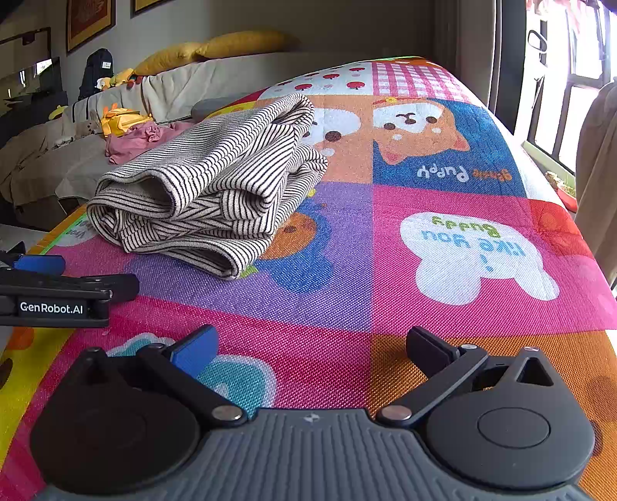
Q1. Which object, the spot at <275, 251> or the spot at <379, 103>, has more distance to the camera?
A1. the spot at <379, 103>

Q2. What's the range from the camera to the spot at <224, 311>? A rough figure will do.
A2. around 17cm

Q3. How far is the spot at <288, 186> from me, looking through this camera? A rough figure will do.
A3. around 26cm

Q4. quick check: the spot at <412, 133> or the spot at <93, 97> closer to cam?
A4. the spot at <412, 133>

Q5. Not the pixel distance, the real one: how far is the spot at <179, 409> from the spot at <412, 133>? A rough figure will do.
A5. around 39cm

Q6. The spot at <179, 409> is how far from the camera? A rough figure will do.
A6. around 5cm

